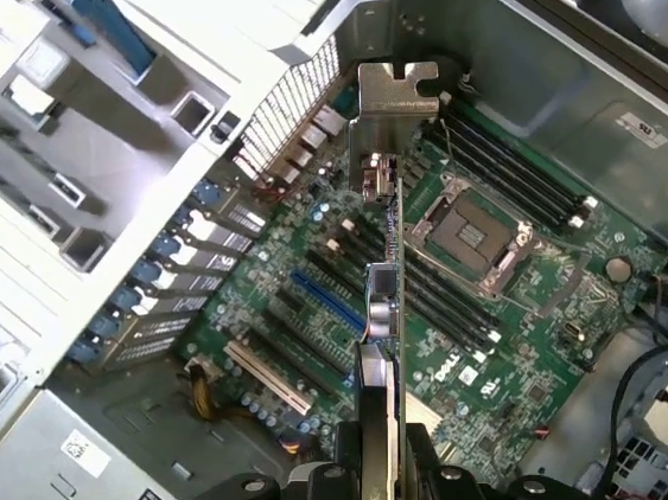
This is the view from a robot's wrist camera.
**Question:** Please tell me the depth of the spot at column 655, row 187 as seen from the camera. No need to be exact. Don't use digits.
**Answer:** thirteen inches

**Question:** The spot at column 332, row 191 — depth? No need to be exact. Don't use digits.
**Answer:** sixteen inches

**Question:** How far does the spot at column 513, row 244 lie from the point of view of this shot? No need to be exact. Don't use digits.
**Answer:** fifteen inches

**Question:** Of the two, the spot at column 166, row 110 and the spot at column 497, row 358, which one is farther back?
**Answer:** the spot at column 166, row 110

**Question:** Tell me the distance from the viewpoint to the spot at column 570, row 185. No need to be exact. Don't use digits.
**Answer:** fifteen inches

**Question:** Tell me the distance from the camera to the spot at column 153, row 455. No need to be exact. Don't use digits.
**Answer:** eleven inches

